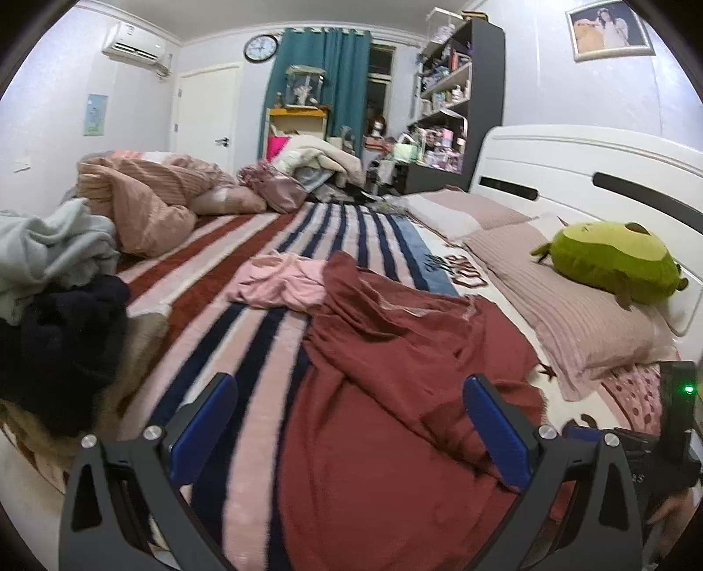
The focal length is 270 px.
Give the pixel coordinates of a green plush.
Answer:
(611, 264)

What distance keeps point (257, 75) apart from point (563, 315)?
3.447 meters

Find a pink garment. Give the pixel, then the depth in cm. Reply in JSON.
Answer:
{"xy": [281, 286], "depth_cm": 43.5}

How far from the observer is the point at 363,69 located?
85.84 inches

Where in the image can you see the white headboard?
(593, 176)

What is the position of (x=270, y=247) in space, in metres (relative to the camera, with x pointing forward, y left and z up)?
(0.699, 0.215, 0.134)

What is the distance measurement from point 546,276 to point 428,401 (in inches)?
18.28

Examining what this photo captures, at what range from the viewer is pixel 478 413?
0.310 ft

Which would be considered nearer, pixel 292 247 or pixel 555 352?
pixel 555 352

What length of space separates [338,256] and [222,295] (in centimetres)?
21.7

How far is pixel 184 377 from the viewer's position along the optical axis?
10.31 inches

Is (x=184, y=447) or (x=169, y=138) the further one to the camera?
(x=169, y=138)

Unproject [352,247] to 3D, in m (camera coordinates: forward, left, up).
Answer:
(0.769, -0.007, 0.146)

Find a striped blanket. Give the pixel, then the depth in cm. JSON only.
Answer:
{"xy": [264, 352], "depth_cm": 33.0}

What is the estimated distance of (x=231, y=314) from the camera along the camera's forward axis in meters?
0.395

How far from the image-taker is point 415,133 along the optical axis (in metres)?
2.191

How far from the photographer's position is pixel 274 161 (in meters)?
1.765

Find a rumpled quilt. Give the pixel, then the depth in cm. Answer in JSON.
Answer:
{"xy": [145, 198], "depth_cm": 47.9}

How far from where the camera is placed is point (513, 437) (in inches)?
2.65

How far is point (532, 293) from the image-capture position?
0.474 m

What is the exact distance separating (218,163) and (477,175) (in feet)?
9.071

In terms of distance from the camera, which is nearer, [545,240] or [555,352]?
[555,352]
